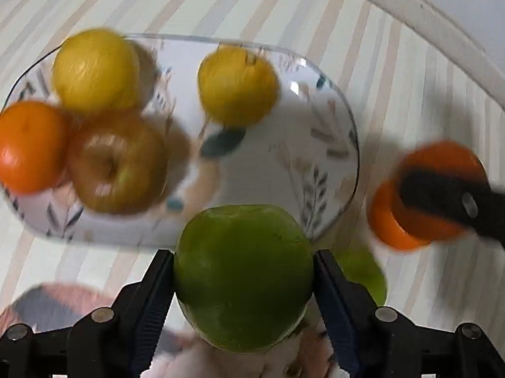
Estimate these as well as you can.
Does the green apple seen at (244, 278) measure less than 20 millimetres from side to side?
no
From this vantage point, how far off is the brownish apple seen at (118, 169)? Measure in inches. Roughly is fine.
6
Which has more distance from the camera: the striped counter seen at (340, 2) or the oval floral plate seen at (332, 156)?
striped counter
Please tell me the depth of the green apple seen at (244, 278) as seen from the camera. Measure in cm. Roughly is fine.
9
